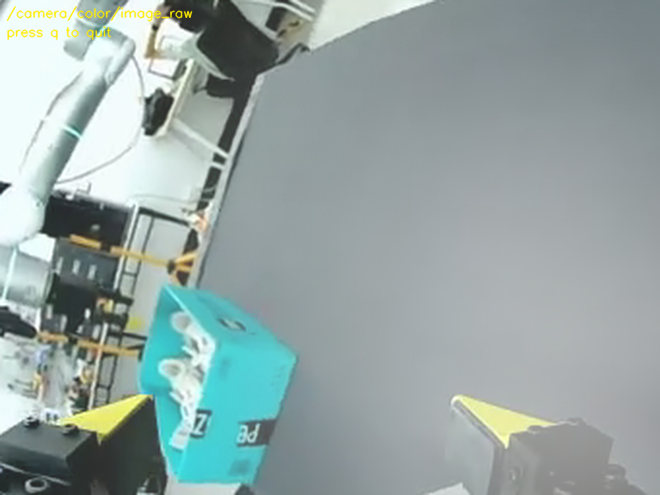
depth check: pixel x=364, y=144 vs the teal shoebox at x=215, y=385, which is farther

pixel x=364, y=144

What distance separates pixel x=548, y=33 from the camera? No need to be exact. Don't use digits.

forty-four centimetres

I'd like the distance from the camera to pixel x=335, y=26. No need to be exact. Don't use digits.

two hundred sixty-two centimetres

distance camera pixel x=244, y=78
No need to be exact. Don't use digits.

two hundred fifty-six centimetres

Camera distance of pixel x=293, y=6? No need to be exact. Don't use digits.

three hundred eight centimetres

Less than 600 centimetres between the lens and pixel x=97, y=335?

yep

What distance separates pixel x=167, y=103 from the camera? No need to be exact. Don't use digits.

two hundred sixty-seven centimetres

